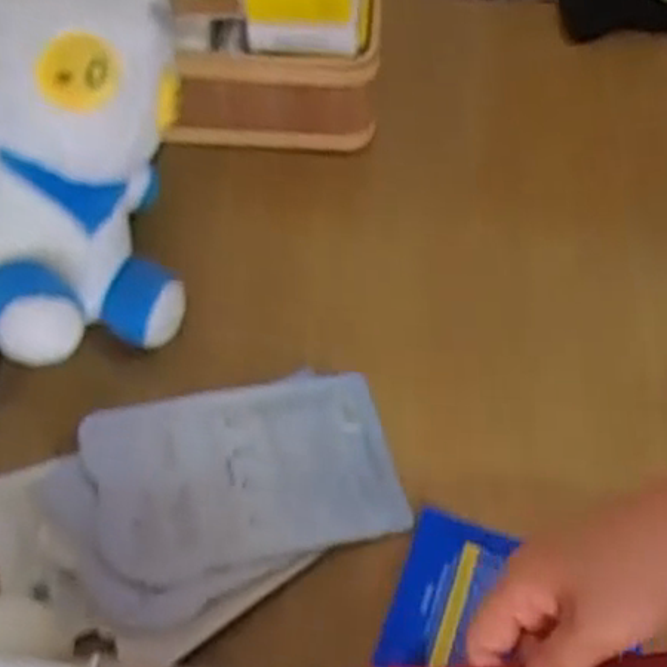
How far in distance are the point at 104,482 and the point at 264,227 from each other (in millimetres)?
237

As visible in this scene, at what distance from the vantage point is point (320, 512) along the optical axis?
0.615 m

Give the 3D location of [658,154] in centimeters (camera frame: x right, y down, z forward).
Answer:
(26.1, -14.3, 79.7)

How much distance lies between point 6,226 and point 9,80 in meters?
0.087

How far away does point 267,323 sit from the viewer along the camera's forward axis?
0.719m

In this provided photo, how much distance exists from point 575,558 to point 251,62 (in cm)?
44.3

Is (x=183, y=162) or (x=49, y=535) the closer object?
(x=49, y=535)

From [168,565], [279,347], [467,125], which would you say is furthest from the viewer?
[467,125]

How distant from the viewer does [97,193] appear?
631 millimetres

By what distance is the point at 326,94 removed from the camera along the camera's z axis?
2.417ft

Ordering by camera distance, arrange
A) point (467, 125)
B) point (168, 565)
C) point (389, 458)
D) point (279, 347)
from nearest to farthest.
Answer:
point (168, 565), point (389, 458), point (279, 347), point (467, 125)

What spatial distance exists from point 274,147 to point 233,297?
0.437 ft

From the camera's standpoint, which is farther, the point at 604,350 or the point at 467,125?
the point at 467,125

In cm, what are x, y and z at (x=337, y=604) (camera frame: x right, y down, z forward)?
(0.2, 16.8, 61.7)

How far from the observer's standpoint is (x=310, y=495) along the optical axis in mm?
620

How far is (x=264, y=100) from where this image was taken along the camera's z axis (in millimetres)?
741

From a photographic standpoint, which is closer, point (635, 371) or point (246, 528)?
point (246, 528)

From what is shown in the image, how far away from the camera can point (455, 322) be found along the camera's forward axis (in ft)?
2.426

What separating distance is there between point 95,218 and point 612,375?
37.5 cm

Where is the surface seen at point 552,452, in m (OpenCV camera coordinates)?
(0.147, 0.080, 0.670)

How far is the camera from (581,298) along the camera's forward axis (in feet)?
2.471

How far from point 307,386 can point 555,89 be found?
355mm

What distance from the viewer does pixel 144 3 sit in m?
0.610
